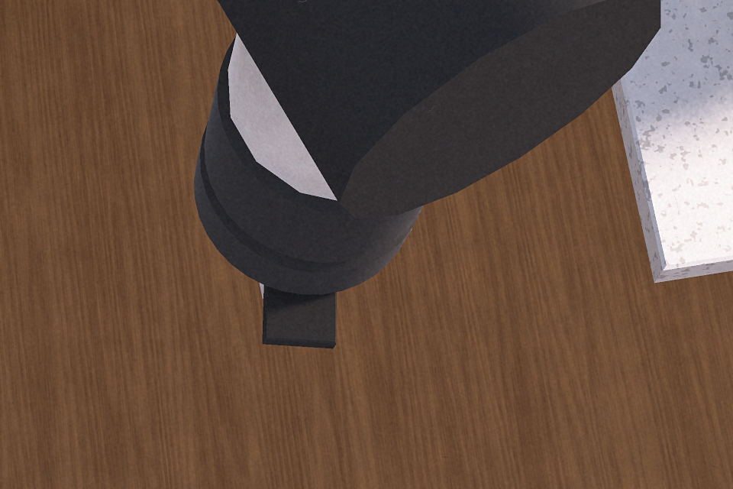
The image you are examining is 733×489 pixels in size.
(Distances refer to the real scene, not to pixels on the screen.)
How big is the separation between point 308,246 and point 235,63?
60mm

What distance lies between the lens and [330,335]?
0.45 m

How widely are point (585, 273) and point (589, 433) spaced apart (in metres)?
0.18

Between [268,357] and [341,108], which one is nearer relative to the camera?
[341,108]

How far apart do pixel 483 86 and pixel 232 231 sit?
14.3cm

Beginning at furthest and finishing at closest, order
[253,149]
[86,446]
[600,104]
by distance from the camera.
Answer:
[600,104], [86,446], [253,149]

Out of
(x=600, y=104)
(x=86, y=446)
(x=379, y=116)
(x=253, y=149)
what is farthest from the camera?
(x=600, y=104)

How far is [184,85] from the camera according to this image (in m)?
1.69

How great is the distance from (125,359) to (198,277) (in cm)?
12.2

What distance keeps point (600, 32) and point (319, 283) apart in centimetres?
15.2

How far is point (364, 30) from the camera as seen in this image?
0.963 feet

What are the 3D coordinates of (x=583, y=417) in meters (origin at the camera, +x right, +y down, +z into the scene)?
(0.236, 0.188, 1.578)

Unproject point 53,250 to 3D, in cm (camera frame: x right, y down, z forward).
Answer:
(-35.3, 0.7, 163.9)

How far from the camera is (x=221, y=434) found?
1.58 meters

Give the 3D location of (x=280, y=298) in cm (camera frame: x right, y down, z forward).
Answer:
(-2.6, 1.7, 44.7)

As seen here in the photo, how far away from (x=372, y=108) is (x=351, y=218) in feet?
0.32

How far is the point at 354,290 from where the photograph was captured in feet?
5.32

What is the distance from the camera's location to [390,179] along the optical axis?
324 mm

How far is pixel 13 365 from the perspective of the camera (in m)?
1.60

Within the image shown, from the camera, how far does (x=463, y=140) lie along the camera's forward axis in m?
0.33

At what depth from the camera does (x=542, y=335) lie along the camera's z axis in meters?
1.60

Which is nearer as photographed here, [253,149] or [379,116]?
[379,116]
